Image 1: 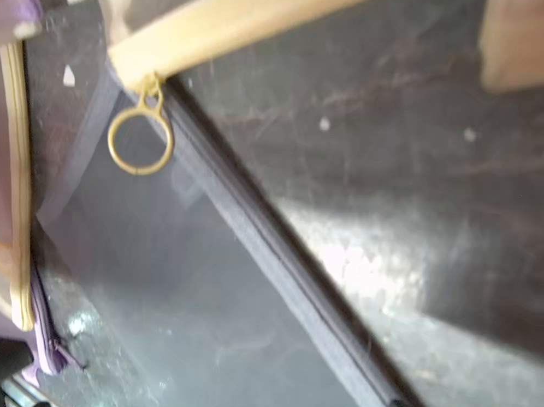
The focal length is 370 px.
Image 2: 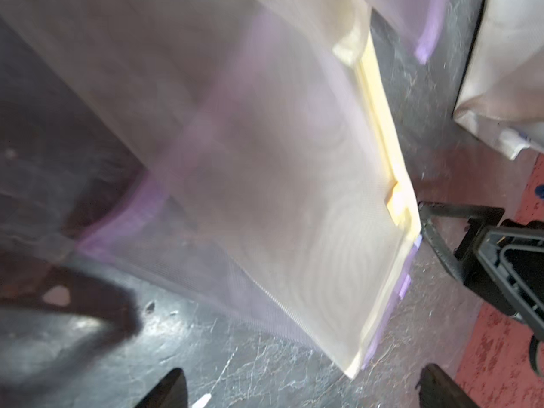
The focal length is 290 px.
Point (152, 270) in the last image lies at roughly 11 centimetres from the camera.
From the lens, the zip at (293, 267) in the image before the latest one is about 14 centimetres away.
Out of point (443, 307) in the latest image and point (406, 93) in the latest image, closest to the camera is point (406, 93) in the latest image.
